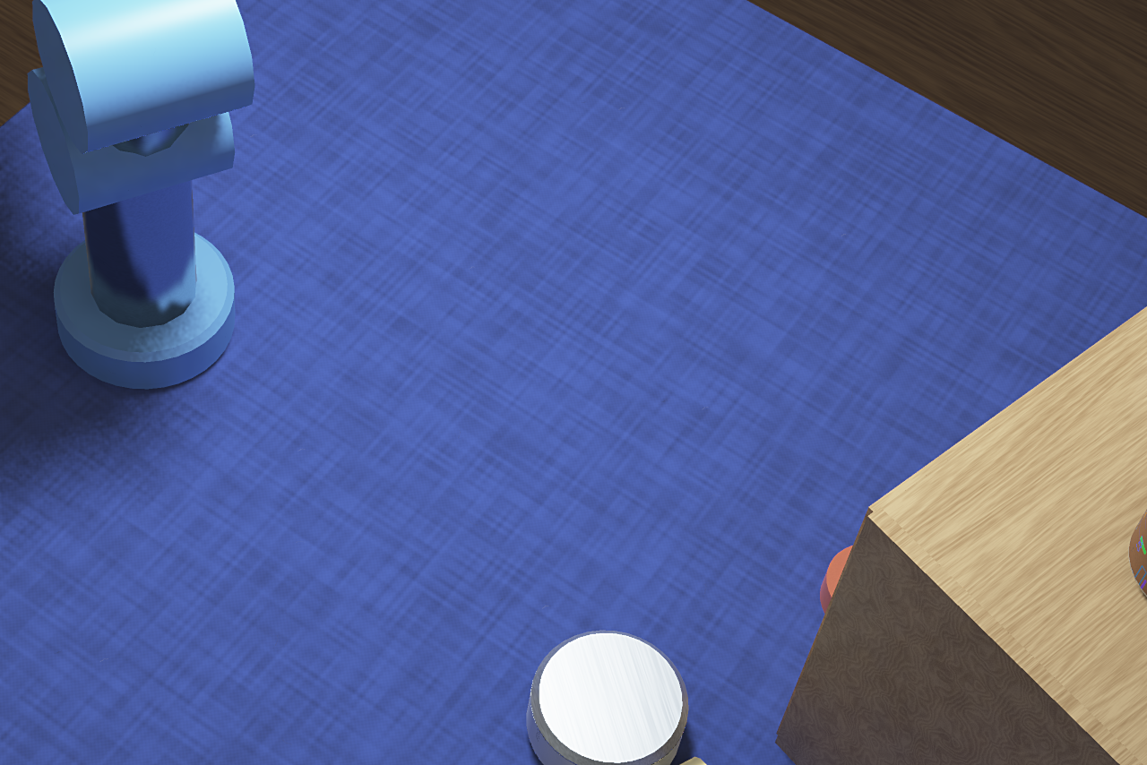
Operator: Tell me which of pixel (1004, 155) and the can at (607, 702) is more distant from the lens.
[A] pixel (1004, 155) [B] the can at (607, 702)
Robot: A
Operator: Tell me which of pixel (944, 322) and pixel (1143, 486) is more distant from the lens.
[A] pixel (944, 322) [B] pixel (1143, 486)
Robot: A
Operator: Estimate the distance from the camera to pixel (73, 298).
[A] 1.29 meters [B] 0.92 meters [C] 1.81 meters [D] 2.54 meters
Robot: A
Operator: how far away is pixel (442, 338) from the camera in this shot
[A] 0.52 meters [B] 0.32 meters [C] 0.83 meters [D] 1.34 meters
Robot: D
